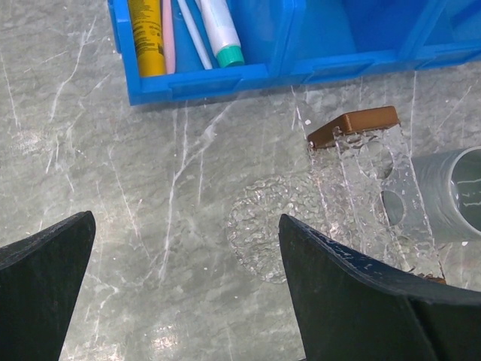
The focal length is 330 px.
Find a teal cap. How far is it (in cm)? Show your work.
Pixel: (230, 56)
Opposite edges: (216, 58), (242, 54)
Size in the image = √((242 - 216)² + (58 - 54)²) = 26 px
Real size ≈ 2.7 cm
Distance = focal length · real size / size in the image = 330 · 2.7 / 26 = 34.3 cm
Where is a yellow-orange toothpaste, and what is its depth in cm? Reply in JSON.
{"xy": [145, 34], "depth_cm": 34.0}
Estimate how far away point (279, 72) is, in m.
0.33
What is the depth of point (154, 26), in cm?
34.6
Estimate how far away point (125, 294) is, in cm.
32.8
